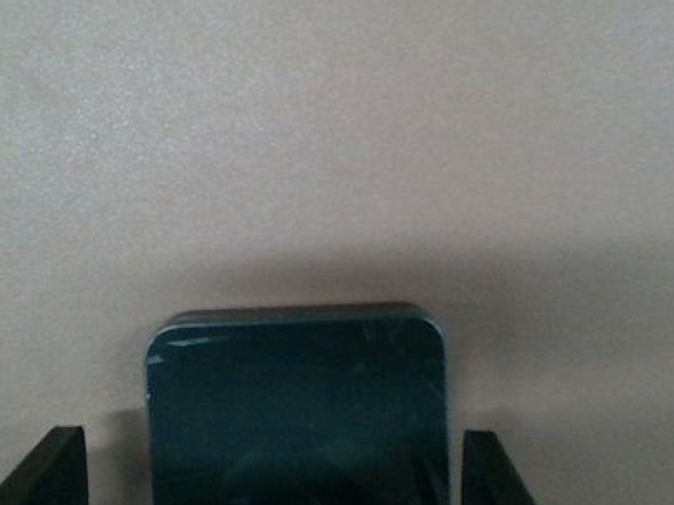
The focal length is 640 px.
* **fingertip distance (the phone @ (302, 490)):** 0.014 m
